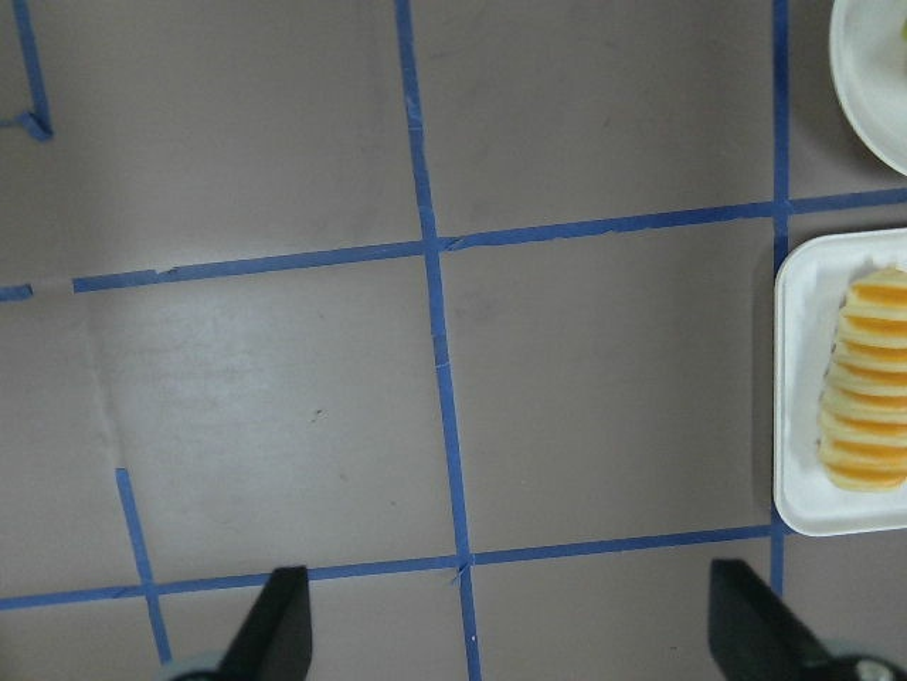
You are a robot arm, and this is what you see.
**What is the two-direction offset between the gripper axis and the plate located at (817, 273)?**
Go 23.3 centimetres to the right and 7.1 centimetres up.

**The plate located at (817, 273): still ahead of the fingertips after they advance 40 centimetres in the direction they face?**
No.

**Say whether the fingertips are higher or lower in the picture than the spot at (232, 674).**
In the picture, the fingertips appear higher than the spot at (232, 674).

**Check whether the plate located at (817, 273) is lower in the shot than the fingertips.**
No.

